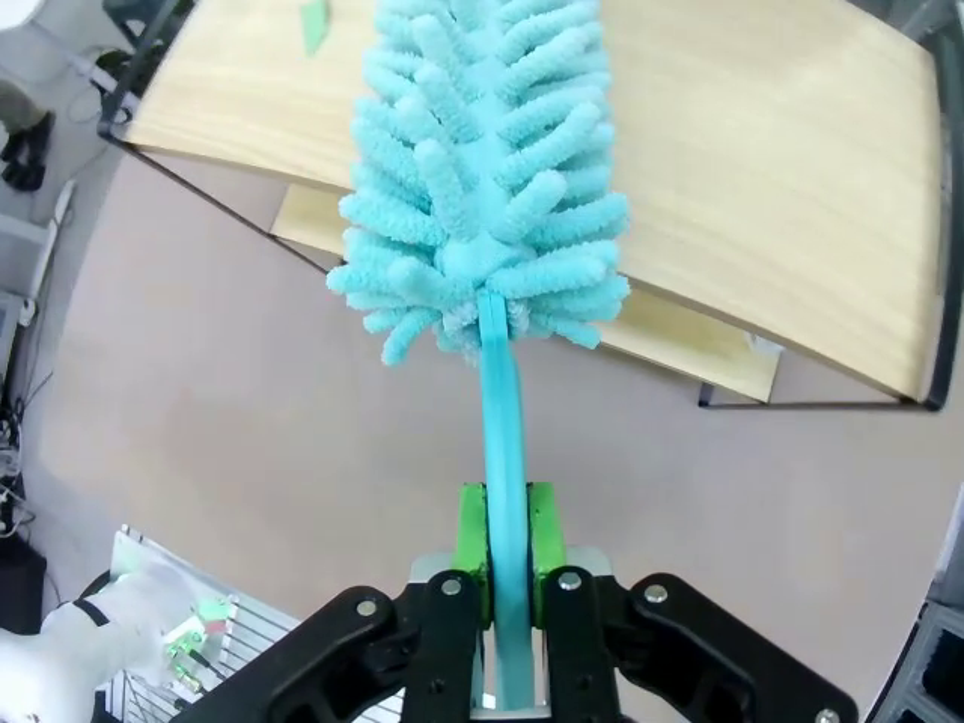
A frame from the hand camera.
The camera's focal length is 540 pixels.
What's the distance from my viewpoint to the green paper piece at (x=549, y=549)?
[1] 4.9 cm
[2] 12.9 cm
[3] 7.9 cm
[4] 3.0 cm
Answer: [2] 12.9 cm
